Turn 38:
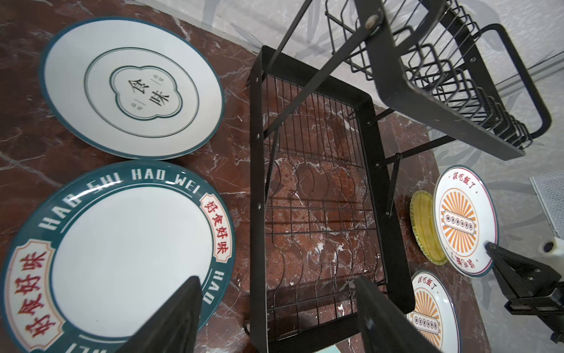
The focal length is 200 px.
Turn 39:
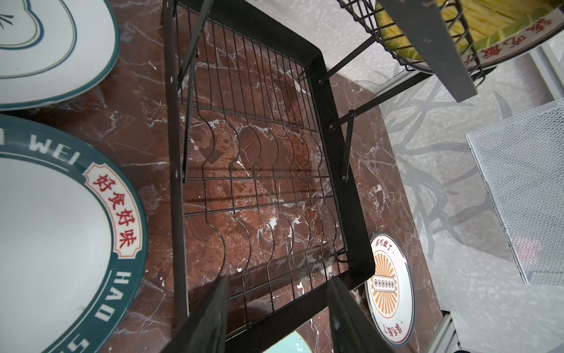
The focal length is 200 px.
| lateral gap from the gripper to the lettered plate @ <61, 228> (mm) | left by 184 |
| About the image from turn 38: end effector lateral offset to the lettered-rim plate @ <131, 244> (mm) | left by 169 |
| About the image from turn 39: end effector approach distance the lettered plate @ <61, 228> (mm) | 66 |
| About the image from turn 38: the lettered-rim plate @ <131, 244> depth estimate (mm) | 223 |
